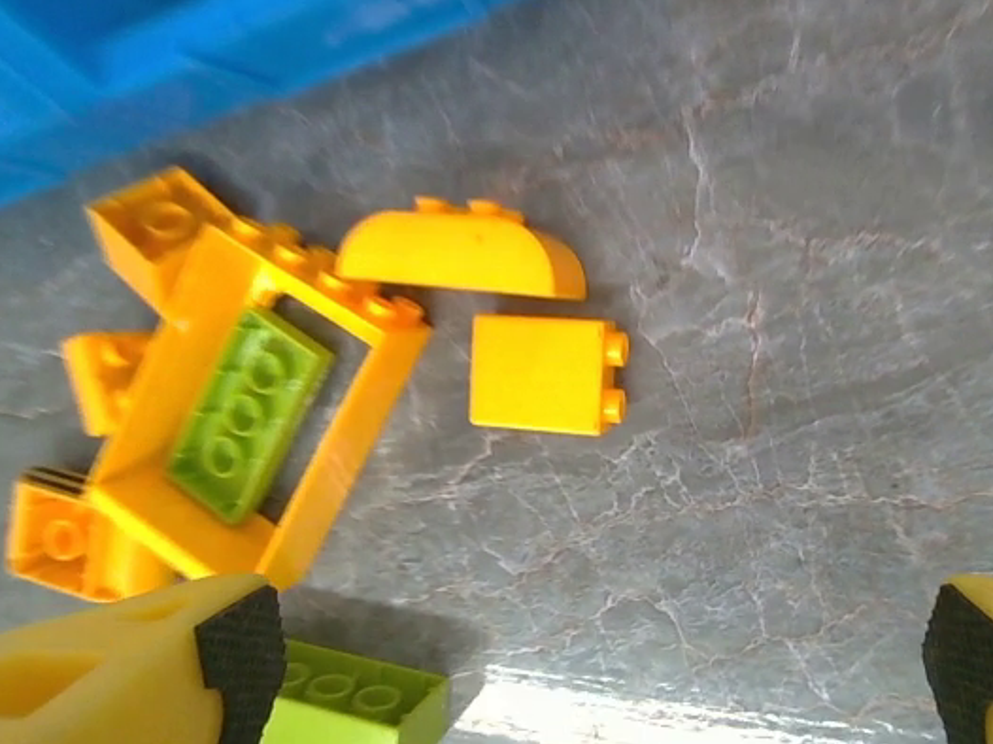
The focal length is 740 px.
Given the location of the orange square brick near (x=540, y=374), the move that brings the orange frame brick near (x=163, y=393) there in camera terms is 0.119 m right, 0.007 m up and 0.022 m back.
The orange arched brick near (x=463, y=252), as compared with the orange frame brick near (x=163, y=393), is found further to the right in the image.
The answer for where the orange arched brick near (x=463, y=252) is vertically in the image relative to the orange square brick near (x=540, y=374) is up.
